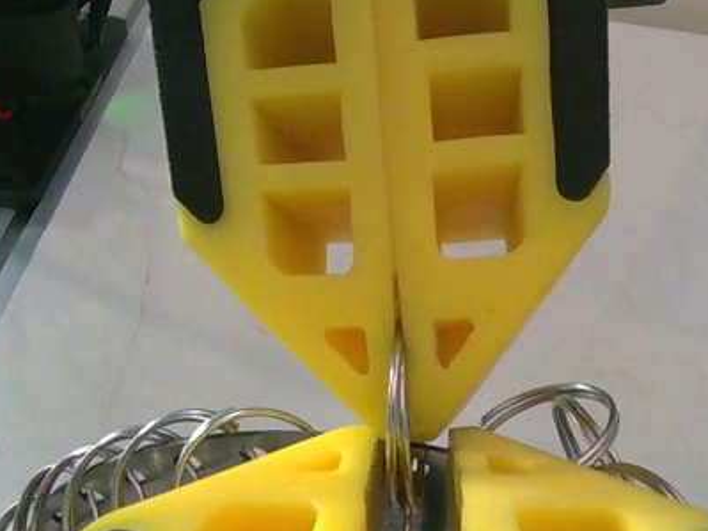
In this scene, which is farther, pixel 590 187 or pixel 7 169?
pixel 7 169

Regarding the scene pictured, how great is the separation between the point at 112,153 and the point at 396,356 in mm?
352

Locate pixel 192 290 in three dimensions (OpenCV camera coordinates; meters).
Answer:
(-0.074, 0.011, 0.332)

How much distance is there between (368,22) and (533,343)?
0.278 m

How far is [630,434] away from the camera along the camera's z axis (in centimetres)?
30.3

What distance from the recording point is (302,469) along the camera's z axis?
0.265 feet

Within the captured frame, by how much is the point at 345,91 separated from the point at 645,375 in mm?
296

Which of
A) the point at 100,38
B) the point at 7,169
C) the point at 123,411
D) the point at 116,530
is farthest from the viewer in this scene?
the point at 100,38

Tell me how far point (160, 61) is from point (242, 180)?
1.7 cm

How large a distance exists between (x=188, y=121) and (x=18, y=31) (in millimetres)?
340

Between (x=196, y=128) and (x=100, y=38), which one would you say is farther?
(x=100, y=38)

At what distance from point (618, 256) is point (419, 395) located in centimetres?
33.7

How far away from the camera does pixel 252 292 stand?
3.32 inches

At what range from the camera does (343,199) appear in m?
0.083

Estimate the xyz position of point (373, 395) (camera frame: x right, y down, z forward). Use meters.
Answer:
(0.002, 0.015, 0.085)

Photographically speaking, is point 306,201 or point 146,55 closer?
point 306,201

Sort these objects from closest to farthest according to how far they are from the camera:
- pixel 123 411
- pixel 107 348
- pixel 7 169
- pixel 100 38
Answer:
pixel 123 411
pixel 107 348
pixel 7 169
pixel 100 38

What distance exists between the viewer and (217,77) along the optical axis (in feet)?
0.262

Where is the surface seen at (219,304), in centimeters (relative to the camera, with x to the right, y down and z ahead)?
(-6.1, 1.7, 32.8)

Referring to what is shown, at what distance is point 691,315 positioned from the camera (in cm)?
36.1

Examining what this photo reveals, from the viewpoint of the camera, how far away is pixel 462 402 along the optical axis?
3.31 inches

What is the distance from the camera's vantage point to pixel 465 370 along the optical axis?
8.3 cm

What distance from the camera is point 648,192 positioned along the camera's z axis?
0.439 metres
